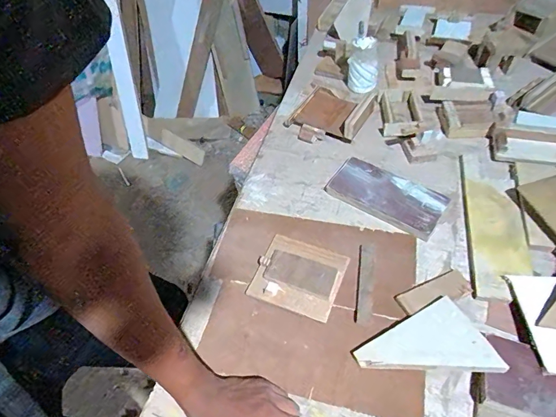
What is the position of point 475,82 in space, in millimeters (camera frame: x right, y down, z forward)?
(418, -267, 792)

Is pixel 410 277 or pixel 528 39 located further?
pixel 528 39

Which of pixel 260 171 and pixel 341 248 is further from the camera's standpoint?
pixel 260 171

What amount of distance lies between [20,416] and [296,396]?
31.4 cm

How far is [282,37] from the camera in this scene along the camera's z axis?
2015 mm

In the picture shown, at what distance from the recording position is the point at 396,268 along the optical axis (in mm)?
575

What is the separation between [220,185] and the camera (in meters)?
1.706

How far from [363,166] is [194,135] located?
4.957ft

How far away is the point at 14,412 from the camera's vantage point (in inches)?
15.19

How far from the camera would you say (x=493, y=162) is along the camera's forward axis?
704 mm

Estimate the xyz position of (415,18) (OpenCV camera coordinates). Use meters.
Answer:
(0.338, -0.465, 0.919)

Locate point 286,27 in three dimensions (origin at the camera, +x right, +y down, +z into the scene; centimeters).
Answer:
(4.3, -95.4, 197.2)

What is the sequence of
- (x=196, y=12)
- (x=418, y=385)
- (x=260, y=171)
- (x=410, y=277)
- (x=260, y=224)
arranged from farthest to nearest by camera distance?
(x=196, y=12)
(x=260, y=171)
(x=260, y=224)
(x=410, y=277)
(x=418, y=385)

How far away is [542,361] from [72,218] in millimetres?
558

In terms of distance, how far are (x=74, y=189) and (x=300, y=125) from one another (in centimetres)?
56.8

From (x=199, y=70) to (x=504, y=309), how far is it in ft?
6.158

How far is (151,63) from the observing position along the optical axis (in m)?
2.066

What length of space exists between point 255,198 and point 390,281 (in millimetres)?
288

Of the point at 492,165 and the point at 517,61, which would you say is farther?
the point at 517,61

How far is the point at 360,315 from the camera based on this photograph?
21.36 inches

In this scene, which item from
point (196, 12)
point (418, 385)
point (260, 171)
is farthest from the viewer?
point (196, 12)

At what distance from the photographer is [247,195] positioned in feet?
2.346

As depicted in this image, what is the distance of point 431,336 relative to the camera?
0.490 metres
